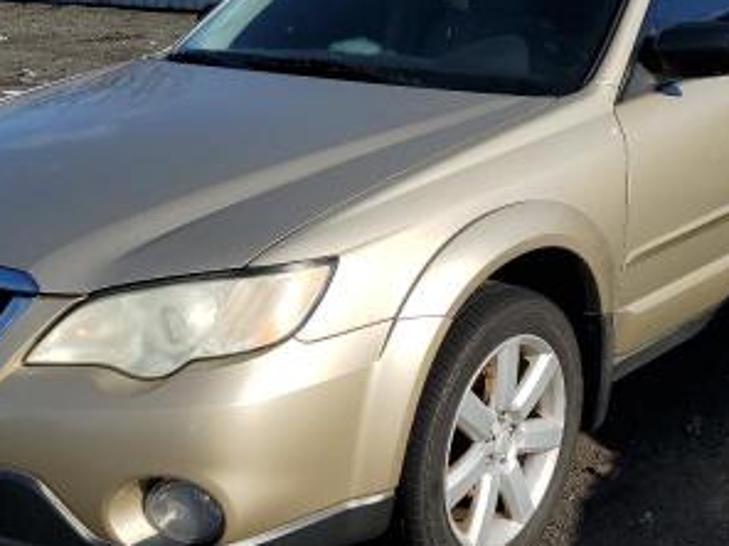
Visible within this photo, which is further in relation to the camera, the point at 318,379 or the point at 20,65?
the point at 20,65

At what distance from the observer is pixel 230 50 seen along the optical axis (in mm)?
4143

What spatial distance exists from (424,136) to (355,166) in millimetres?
269

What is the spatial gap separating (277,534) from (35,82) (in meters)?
10.5

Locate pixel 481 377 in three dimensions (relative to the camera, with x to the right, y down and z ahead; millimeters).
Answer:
(283, 254, 3086)

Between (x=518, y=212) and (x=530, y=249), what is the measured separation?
10 centimetres

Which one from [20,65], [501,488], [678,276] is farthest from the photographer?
[20,65]

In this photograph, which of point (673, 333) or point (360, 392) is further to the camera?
point (673, 333)

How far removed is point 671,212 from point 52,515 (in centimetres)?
197

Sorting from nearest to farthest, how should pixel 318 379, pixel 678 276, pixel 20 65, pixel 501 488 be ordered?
1. pixel 318 379
2. pixel 501 488
3. pixel 678 276
4. pixel 20 65

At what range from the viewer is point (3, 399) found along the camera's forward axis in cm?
260

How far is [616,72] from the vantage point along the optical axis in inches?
138

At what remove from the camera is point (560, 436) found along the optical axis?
3.33m

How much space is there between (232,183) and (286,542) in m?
0.83

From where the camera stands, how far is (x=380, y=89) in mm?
3559

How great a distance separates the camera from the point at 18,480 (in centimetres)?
260

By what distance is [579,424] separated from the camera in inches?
138

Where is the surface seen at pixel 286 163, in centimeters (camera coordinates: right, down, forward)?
(-19, -26, 301)

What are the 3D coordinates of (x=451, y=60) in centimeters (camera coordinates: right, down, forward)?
(25, -62, 371)

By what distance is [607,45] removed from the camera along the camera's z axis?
355cm

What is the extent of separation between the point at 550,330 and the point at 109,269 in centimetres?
116

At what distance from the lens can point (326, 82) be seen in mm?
3680

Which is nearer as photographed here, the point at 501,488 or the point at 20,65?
the point at 501,488
